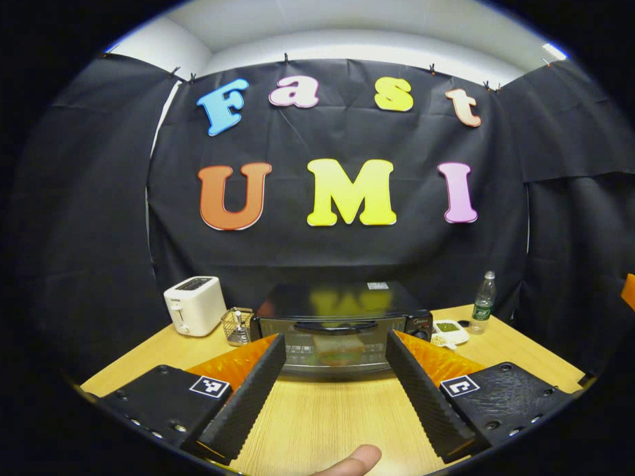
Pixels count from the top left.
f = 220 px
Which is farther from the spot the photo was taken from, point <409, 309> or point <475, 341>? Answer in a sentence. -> My answer is point <475, 341>.
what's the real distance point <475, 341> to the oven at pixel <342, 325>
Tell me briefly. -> roughly 0.420 metres
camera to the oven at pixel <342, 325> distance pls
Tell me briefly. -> About 0.327 metres from the camera.
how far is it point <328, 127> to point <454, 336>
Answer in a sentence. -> That's roughly 0.924 metres.
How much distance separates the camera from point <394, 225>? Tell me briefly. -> Depth: 0.778 metres.
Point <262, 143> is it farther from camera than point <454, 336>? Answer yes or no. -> Yes.
